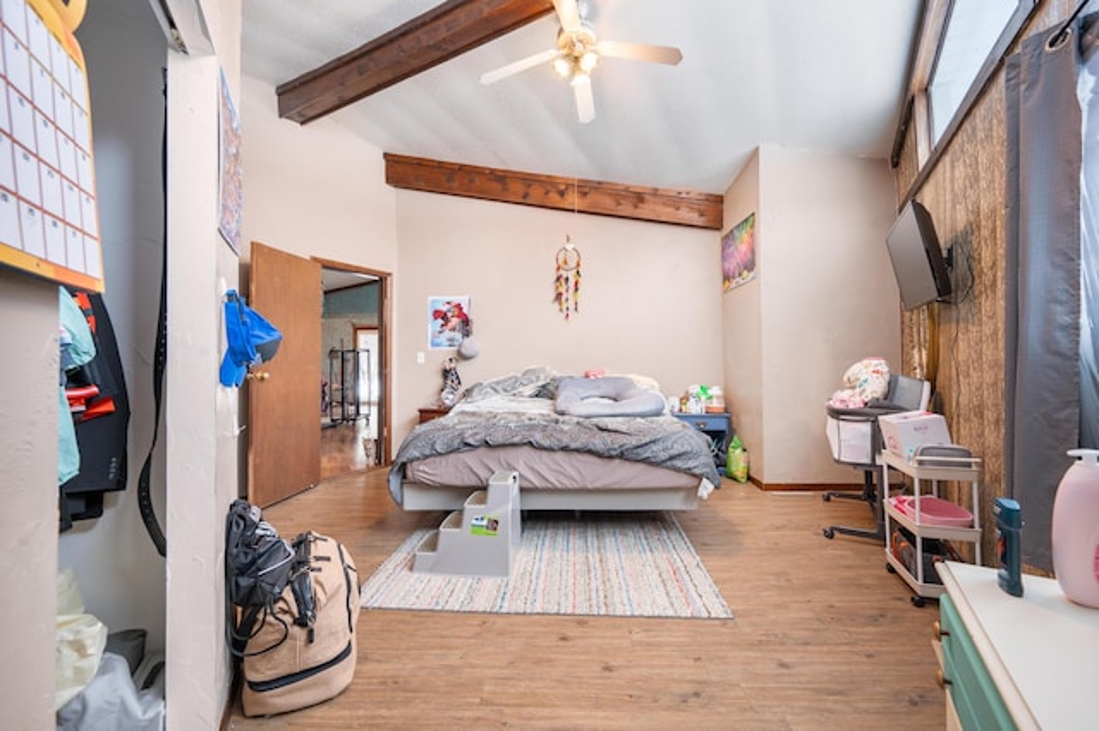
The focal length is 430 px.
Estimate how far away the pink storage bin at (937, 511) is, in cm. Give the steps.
Edge pixels: (894, 507), (971, 513)
True size: about 34.6 cm
Size in pixels = sqrt((971 - 894)^2 + (513 - 507)^2) = 77 px
Distance from the camera = focal length * true size / size in pixels = 430 * 34.6 / 77 = 193.2 cm
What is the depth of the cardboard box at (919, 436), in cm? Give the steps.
Edge pixels: (882, 440), (947, 425)
True size: about 29.6 cm
Size in pixels = sqrt((947 - 882)^2 + (440 - 425)^2) = 67 px
Distance from the camera = focal length * true size / size in pixels = 430 * 29.6 / 67 = 190.0 cm
